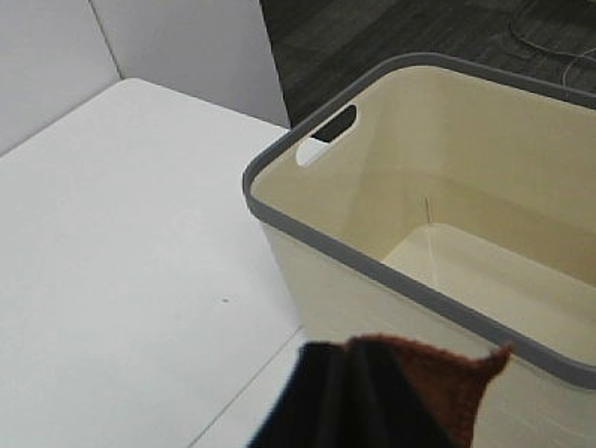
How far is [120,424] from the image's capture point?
0.718 metres

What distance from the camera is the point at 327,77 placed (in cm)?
251.7

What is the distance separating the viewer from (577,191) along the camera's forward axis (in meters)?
0.660

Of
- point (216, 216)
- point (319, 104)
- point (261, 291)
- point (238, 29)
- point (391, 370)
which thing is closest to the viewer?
point (391, 370)

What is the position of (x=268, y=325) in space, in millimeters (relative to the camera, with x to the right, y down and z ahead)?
(-30, 105, 767)

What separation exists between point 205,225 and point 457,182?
0.316m

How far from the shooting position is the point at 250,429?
68.3cm

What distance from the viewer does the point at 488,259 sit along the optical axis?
77.0 centimetres

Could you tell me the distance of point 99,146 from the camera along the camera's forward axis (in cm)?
108.8

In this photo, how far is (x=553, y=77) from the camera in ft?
7.366

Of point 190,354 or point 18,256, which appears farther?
point 18,256

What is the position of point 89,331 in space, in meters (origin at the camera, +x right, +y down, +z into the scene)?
(-0.223, 0.115, 0.816)

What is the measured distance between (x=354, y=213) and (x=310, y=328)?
4.92 inches

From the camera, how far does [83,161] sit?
3.499 feet

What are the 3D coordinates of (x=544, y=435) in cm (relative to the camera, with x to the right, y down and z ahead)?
(16.8, 14.4, 50.1)

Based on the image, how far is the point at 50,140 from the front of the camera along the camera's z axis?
1.126 meters

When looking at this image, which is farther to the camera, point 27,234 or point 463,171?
point 27,234

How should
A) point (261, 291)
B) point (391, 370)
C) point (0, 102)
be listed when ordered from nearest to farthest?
point (391, 370)
point (261, 291)
point (0, 102)

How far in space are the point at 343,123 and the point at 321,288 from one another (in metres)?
0.193

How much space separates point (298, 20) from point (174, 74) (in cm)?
163.4

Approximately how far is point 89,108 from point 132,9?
186 millimetres

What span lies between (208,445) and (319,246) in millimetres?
242

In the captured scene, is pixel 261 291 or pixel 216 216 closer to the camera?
pixel 261 291
